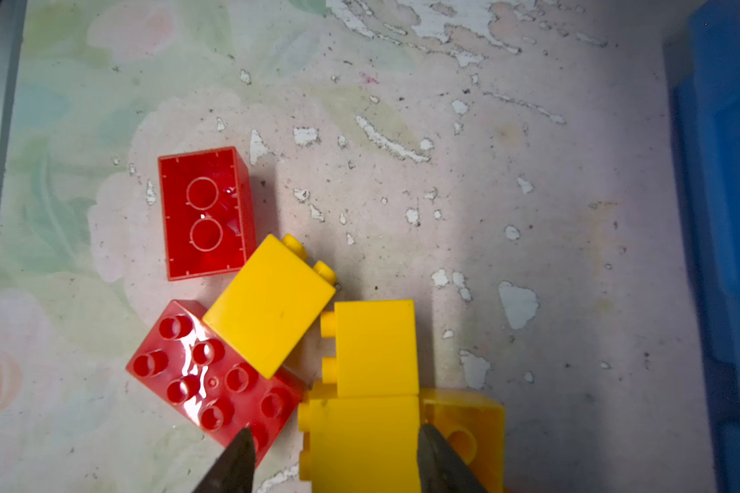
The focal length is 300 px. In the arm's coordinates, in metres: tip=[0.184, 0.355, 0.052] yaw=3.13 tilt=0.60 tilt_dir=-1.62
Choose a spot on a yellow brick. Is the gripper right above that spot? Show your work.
Yellow brick: at (360, 448)
Going straight down, the gripper lands at: (328, 423)
Gap right in the image ≈ 0.012 m
Gap up in the image ≈ -0.007 m
Image right, in the arm's axes = (cos(yaw), sin(yaw)) = (cos(3.13), sin(3.13)) = (-1.000, 0.012)
Image up, in the arm's axes = (-sin(yaw), cos(yaw)) = (-0.012, -1.000)
Move = gap right × image right + gap up × image up = 0.012 × (-1.000, 0.012) + (-0.007) × (-0.012, -1.000) = (-0.012, 0.007) m
New position = tip + move = (0.184, 0.355) + (-0.012, 0.007) = (0.172, 0.362) m
Distance to move = √((-0.012)² + 0.007²) = 0.014 m
Lined up (within 0.02 m)? 0.014 < 0.02, so yes
